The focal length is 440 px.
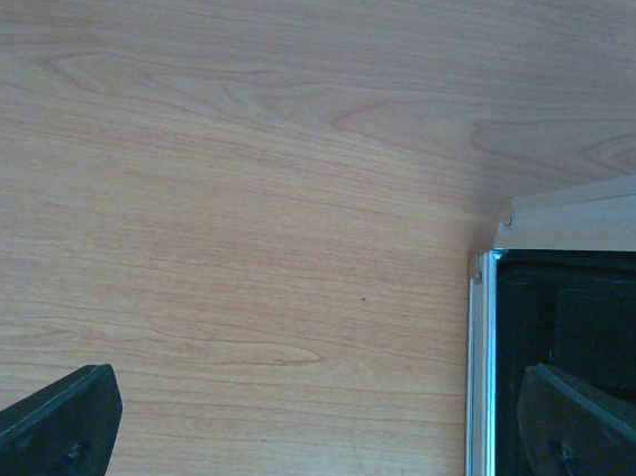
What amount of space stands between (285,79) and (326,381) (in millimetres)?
213

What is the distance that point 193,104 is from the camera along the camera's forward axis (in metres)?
0.307

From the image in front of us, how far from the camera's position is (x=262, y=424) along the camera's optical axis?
275 mm

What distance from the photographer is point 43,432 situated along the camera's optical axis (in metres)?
0.070

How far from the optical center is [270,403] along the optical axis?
0.278 meters

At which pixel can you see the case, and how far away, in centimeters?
[590, 218], 19.6 centimeters

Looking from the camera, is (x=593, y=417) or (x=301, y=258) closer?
(x=593, y=417)

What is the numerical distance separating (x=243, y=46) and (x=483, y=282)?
0.776 feet

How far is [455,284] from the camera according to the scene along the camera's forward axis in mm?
307

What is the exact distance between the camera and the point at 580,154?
1.106 ft

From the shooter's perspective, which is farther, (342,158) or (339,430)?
(342,158)

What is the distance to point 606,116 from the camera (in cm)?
34.6

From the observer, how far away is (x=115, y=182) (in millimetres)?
291

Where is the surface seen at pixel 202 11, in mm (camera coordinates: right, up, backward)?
(-85, 168, -321)

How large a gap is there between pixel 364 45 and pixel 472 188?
0.443 feet

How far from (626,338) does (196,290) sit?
0.298 meters

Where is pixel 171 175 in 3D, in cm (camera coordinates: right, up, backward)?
(-9.9, 4.2, -29.6)

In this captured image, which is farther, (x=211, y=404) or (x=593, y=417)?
(x=211, y=404)
